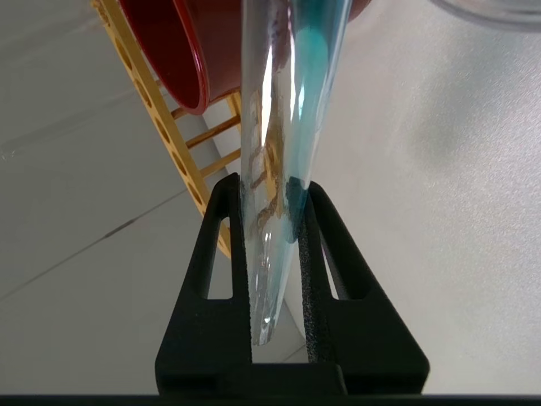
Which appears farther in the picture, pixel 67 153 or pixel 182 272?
pixel 182 272

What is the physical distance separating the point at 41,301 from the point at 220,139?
1.106 ft

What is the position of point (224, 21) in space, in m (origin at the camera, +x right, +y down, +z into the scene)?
(-0.015, -0.059, 0.117)

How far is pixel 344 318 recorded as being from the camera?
0.078 m

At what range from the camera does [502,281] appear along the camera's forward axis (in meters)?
0.194

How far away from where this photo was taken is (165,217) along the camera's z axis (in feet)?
1.754

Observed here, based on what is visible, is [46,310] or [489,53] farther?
[46,310]

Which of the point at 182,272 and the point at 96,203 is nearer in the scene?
the point at 96,203

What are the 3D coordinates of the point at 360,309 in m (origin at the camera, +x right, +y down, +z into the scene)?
(0.019, 0.023, 0.080)

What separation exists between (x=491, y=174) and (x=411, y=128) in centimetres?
4.3

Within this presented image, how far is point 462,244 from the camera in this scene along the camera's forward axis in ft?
0.669

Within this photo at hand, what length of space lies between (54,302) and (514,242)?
1.763 feet

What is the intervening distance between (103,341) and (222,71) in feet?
1.792

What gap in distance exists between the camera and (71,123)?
43.4cm

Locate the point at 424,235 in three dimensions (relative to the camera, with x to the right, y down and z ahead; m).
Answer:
(0.092, 0.020, 0.228)

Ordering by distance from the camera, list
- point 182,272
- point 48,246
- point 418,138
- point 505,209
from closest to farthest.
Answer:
point 505,209 < point 418,138 < point 48,246 < point 182,272

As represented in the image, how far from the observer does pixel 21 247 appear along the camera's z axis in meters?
0.449

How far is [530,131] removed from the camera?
0.141 m

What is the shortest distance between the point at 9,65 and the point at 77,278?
0.949ft

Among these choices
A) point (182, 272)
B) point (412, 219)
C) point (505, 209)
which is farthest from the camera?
point (182, 272)

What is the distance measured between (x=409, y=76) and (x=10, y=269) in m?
0.514

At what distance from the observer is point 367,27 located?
0.591 ft

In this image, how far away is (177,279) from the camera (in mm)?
574
